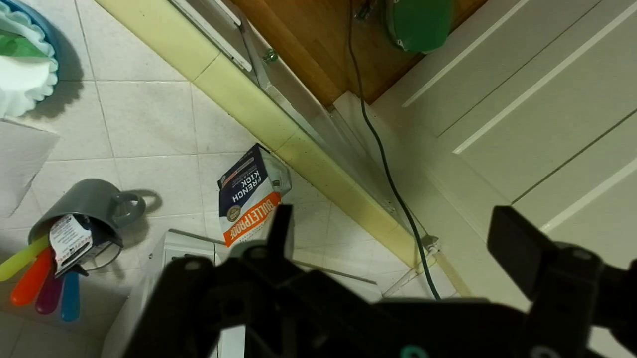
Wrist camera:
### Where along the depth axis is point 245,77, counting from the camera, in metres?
0.475 metres

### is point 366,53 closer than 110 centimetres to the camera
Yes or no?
no

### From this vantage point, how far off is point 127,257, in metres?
0.585 metres

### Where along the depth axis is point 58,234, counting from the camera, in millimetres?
399 millimetres

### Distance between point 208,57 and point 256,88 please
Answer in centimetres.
7.2 centimetres

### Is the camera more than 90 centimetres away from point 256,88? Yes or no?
no

